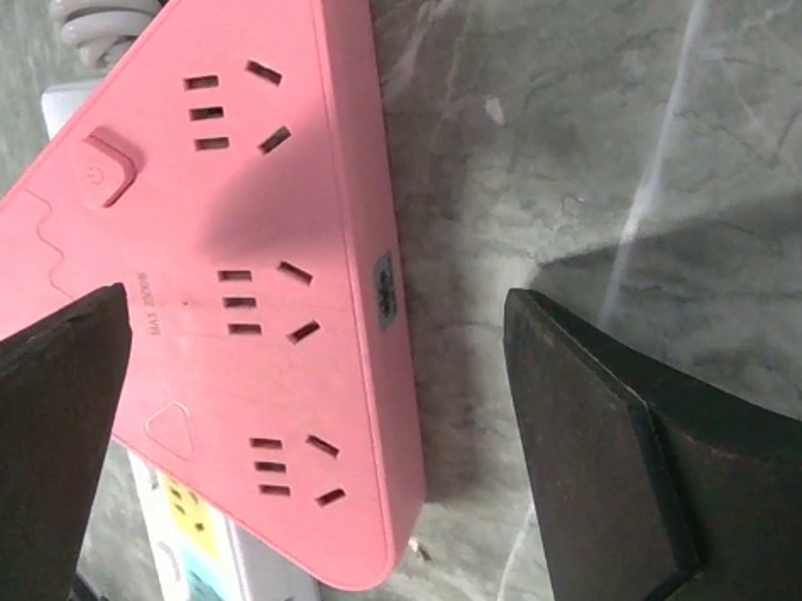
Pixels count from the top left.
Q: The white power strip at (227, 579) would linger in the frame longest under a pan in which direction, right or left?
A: Left.
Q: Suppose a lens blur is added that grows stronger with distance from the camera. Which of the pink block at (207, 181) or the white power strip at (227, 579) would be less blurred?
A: The pink block.
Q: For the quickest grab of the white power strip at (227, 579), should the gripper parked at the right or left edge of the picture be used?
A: Left.
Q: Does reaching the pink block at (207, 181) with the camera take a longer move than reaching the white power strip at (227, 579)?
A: No.
